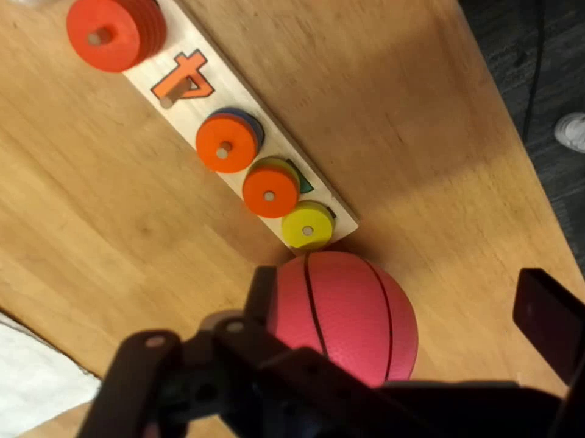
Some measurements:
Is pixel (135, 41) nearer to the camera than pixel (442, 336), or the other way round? pixel (135, 41)
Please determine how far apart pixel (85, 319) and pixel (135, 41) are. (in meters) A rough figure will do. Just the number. 0.27
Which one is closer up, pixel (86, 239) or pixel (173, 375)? pixel (173, 375)
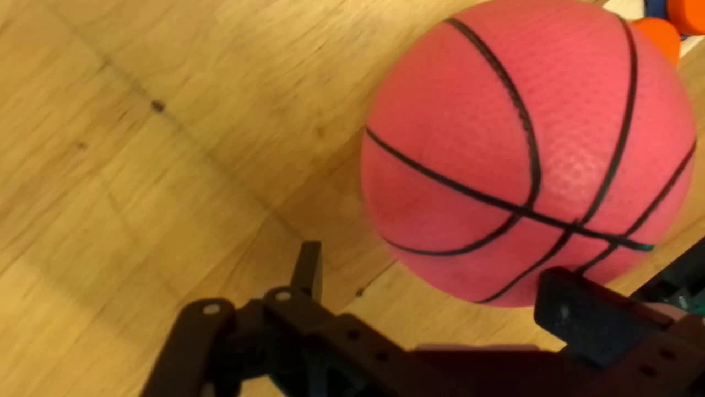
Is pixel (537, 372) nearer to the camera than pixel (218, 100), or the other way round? pixel (537, 372)
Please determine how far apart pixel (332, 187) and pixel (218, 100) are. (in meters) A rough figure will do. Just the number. 0.08
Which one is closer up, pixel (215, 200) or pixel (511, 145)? pixel (511, 145)
